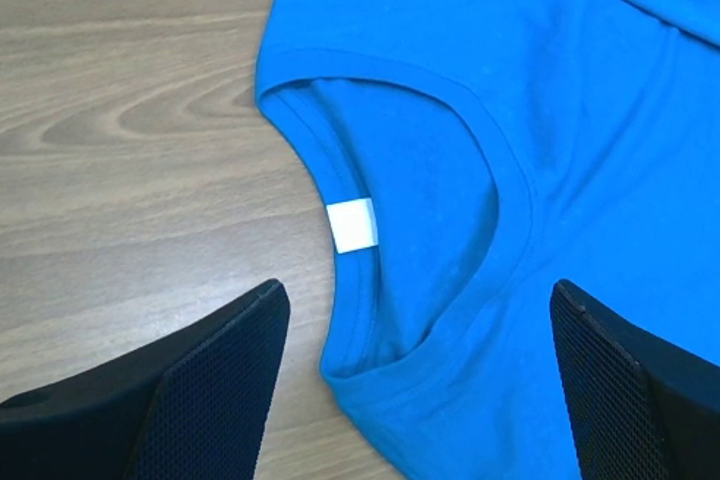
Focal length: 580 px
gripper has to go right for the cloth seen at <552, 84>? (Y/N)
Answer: Y
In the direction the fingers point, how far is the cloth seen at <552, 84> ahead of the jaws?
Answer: ~19.3 cm
